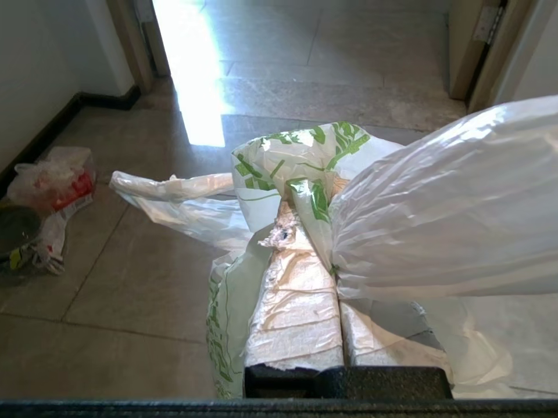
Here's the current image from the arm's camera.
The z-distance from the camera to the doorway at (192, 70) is 59.2 inches.
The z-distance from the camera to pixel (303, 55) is 62.2 inches.
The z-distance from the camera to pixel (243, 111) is 51.3 inches.
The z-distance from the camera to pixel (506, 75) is 41.4 inches.
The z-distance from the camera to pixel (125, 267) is 35.0 inches.
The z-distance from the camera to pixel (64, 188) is 37.9 inches.
